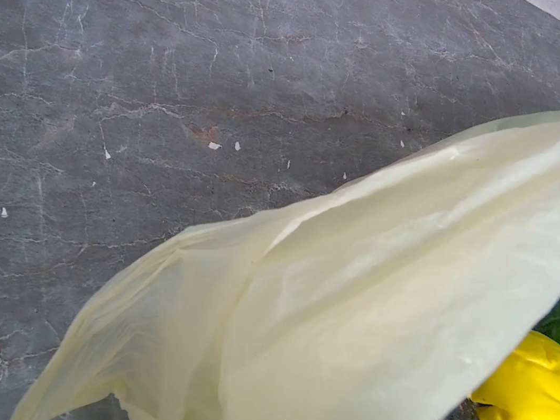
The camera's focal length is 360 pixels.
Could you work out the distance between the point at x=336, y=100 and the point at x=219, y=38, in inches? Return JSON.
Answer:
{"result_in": 3.4}
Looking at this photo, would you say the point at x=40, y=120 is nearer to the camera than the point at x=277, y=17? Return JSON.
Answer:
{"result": true}
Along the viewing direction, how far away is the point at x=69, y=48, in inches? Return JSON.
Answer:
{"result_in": 7.6}
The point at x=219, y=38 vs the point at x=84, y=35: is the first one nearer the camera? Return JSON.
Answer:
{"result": false}
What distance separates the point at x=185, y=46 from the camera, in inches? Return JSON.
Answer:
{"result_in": 8.7}
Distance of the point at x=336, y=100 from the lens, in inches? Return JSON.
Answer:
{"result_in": 10.0}
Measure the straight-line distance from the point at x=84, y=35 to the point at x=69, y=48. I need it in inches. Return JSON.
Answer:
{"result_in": 0.5}
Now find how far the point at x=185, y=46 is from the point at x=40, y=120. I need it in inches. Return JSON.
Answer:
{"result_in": 3.7}
